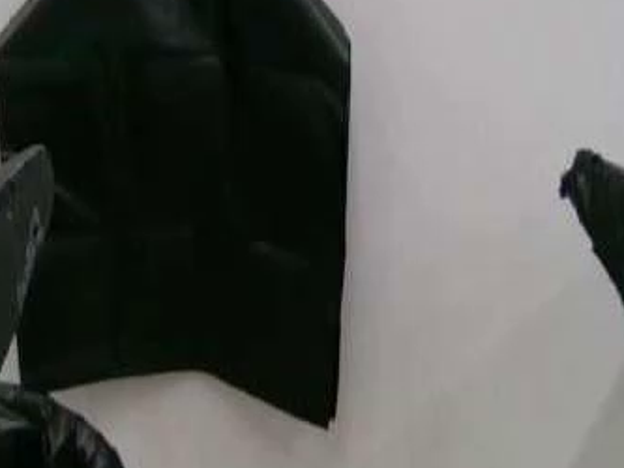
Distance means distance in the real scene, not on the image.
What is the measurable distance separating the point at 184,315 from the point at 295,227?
0.425 ft

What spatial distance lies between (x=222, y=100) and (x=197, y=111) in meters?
0.02

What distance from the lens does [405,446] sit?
61.5 cm

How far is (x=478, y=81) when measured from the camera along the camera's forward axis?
515 mm

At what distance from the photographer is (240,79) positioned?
0.49 meters

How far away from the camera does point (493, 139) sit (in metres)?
0.53

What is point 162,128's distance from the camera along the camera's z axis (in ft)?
1.64

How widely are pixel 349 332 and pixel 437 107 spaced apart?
176 millimetres

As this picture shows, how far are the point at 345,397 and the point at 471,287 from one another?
0.465 feet

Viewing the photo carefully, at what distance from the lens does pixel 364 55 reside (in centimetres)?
51.0

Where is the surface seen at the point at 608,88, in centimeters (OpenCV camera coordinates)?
(24.1, -9.0, 51.7)

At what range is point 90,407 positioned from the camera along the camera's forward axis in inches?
23.95

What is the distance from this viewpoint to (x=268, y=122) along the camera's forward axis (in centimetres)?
49.0

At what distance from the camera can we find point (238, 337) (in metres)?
0.56

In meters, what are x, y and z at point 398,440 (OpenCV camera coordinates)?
(0.080, 0.148, 0.614)

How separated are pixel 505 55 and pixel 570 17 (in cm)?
5.4

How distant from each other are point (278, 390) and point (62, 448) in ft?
0.66

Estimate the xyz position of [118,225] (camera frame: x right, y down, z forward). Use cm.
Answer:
(-17.1, -0.5, 52.2)
